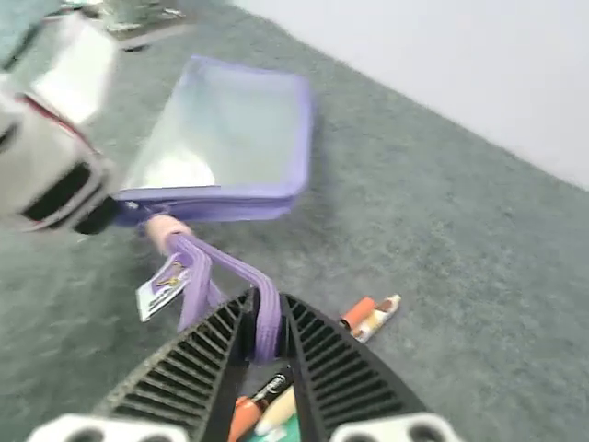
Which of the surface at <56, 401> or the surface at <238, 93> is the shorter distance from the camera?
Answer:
surface at <56, 401>
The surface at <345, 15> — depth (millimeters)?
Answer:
456
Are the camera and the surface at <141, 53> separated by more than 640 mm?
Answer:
No.
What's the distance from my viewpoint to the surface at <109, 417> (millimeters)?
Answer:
74
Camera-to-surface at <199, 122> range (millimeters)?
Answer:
371
